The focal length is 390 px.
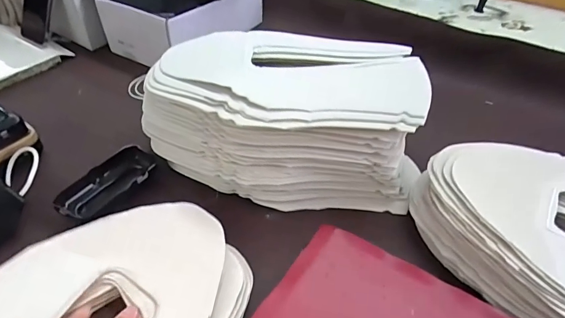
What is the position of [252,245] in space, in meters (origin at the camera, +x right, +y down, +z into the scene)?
(-0.030, 0.086, 0.388)

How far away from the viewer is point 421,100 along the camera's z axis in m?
0.377

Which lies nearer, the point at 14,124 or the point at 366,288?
the point at 366,288

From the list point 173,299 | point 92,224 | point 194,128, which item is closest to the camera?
point 173,299

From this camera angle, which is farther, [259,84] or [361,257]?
[259,84]

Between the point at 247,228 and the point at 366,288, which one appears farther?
the point at 247,228

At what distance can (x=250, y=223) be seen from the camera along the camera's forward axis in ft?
1.342

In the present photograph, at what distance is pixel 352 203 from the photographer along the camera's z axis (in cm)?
42.4

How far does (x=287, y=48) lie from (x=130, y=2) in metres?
0.331

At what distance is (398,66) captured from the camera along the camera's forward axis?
0.396 m

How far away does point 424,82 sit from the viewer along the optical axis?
1.260 feet

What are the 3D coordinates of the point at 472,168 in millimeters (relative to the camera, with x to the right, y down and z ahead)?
(190, 10, 389)

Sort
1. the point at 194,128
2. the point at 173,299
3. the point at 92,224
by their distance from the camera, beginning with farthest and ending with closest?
the point at 194,128
the point at 92,224
the point at 173,299

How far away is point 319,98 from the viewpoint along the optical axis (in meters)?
0.391

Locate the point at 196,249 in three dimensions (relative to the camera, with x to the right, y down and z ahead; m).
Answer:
(-0.080, 0.083, 0.360)

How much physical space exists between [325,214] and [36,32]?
602 mm

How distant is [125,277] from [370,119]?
263mm

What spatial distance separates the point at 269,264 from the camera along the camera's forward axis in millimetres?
375

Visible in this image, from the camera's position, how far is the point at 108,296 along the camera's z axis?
33.6cm

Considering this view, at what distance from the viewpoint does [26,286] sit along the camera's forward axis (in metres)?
0.315

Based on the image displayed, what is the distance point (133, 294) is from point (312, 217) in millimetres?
193

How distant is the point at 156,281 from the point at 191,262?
3.3 cm

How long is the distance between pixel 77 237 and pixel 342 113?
26.7 cm
